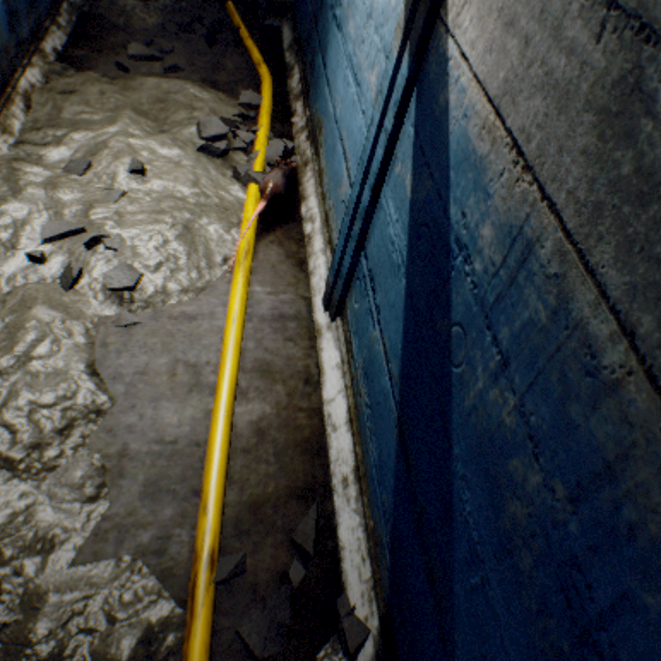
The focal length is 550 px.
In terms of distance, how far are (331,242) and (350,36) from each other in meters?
1.04

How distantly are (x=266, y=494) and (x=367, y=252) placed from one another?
3.26 feet

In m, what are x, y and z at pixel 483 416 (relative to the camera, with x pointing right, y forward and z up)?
(0.35, 1.24, -0.19)

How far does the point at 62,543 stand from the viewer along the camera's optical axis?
6.60 feet

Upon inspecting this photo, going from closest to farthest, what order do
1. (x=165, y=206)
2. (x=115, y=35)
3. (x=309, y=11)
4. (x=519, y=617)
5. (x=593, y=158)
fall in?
(x=593, y=158) < (x=519, y=617) < (x=165, y=206) < (x=309, y=11) < (x=115, y=35)

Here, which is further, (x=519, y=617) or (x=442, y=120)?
(x=442, y=120)

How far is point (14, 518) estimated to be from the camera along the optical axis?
199cm

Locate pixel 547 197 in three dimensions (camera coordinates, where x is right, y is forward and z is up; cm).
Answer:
(42, 98, 25)

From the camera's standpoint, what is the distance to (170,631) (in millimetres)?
1897

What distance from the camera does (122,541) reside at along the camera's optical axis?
6.75ft

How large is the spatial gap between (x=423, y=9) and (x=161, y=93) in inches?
102

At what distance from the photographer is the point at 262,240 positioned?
306 centimetres

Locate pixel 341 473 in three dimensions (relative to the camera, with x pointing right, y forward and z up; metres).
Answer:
(0.06, 2.24, -0.54)

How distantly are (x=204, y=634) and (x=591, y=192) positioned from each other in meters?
1.73

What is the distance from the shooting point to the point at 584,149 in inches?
34.2

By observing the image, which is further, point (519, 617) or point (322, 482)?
point (322, 482)

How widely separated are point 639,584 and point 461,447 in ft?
1.91

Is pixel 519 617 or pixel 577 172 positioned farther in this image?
pixel 519 617

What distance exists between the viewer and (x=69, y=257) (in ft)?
8.62

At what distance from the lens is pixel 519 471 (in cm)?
109

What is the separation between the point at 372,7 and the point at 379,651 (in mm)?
2397

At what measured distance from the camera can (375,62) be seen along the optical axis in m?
2.12

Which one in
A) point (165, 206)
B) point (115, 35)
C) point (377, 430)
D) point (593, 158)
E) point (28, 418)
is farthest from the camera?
point (115, 35)
